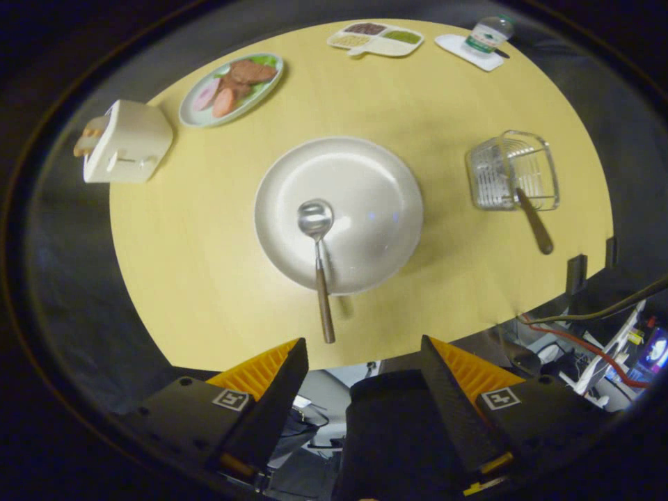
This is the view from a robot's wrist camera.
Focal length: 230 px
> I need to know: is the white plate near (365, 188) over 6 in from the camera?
Yes.
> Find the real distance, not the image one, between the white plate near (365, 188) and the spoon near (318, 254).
4.4 in.
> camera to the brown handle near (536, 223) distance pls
5.6 in.
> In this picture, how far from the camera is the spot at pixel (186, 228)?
13.1 in.
